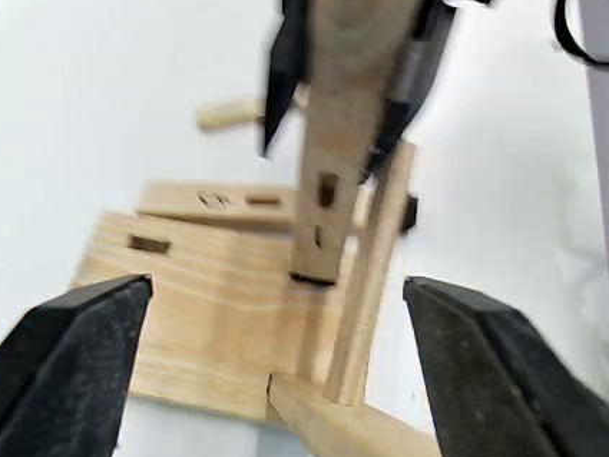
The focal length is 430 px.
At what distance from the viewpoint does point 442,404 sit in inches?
3.28

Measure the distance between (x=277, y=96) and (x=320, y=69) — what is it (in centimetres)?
2.1

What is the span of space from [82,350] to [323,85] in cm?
15.6

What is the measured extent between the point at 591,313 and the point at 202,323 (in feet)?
0.985

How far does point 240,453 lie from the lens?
11.72 inches

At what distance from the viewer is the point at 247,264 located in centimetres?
33.9

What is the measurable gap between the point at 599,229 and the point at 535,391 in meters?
0.397

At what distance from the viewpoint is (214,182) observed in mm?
386

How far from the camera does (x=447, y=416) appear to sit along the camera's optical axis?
0.080 meters

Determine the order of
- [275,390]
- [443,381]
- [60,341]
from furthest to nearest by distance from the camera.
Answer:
1. [275,390]
2. [443,381]
3. [60,341]

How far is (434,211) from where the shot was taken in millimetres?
391

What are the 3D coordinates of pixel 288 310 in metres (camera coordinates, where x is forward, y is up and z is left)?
(0.321, -0.061, 0.012)

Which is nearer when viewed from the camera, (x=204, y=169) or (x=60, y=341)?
(x=60, y=341)

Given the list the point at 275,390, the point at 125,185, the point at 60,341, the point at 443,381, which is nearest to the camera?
the point at 60,341

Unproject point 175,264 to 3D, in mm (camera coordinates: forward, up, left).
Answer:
(334, -29, 102)

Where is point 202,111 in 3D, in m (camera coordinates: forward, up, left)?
(0.433, 0.118, 0.103)

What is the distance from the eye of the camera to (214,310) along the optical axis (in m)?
0.318

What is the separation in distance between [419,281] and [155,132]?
1.247ft

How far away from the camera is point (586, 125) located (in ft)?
1.451

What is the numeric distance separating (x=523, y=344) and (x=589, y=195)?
40.5 cm

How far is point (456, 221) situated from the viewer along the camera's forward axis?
1.273 feet
